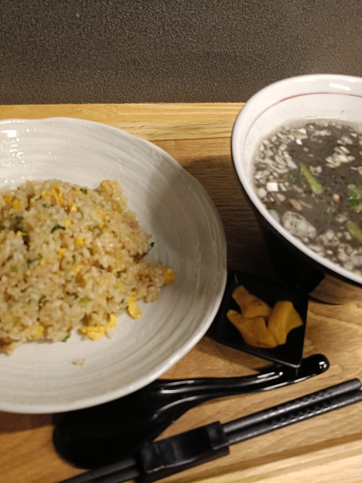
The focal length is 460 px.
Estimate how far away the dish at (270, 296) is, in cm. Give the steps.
Opposite edges: (211, 323), (302, 355)
True span ≈ 7.1 cm
Span in pixels = √((302 − 211)² + (355 − 323)²) = 96 px
Depth = focal length × true span / span in pixels = 460 × 7.1 / 96 = 34.0 cm
